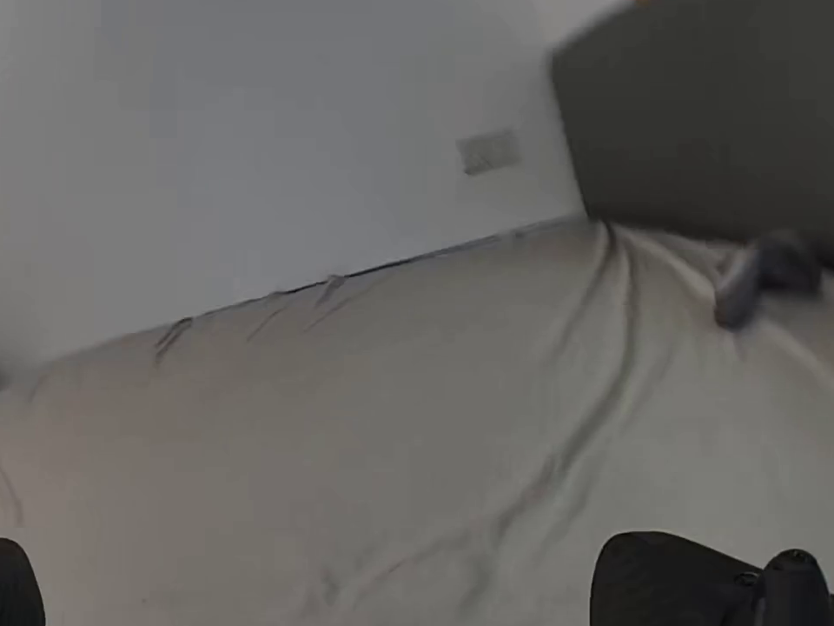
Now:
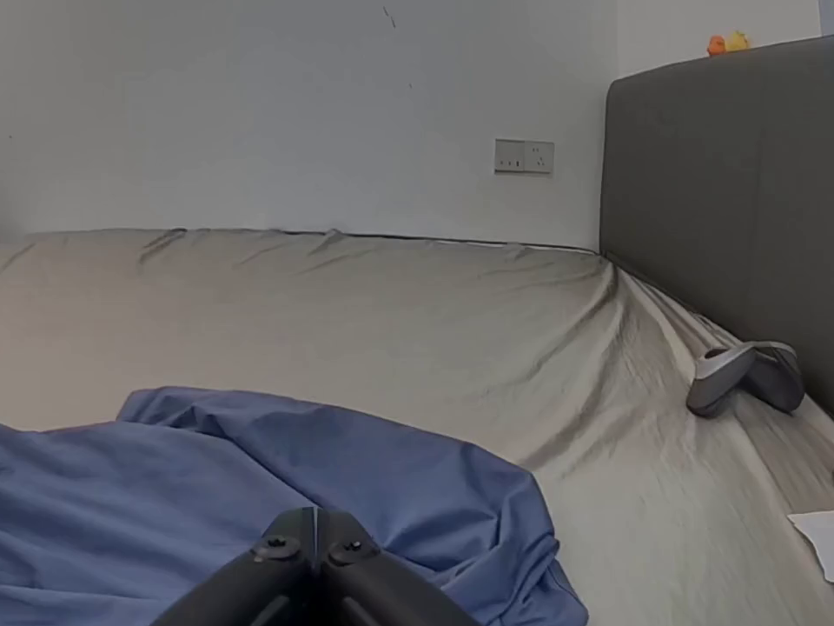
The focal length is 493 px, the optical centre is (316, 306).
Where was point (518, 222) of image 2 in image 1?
[501, 213]
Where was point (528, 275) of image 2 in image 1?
[528, 258]
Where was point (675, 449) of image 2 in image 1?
[719, 365]
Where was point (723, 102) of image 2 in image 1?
[652, 32]
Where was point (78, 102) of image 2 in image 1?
[53, 226]
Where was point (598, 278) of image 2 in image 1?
[594, 239]
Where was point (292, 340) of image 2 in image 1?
[327, 388]
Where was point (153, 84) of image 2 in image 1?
[119, 190]
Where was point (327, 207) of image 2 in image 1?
[318, 257]
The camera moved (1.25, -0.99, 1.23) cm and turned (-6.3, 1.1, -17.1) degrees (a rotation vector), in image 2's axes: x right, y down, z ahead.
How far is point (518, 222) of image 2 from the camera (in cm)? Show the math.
Match in image 1: (501, 213)
Lens distortion: too large to triangulate
Depth by eye ≈ 135.6 cm
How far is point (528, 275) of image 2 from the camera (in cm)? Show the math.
Match in image 1: (528, 258)
Lens distortion: too large to triangulate
Depth by eye ≈ 102.7 cm
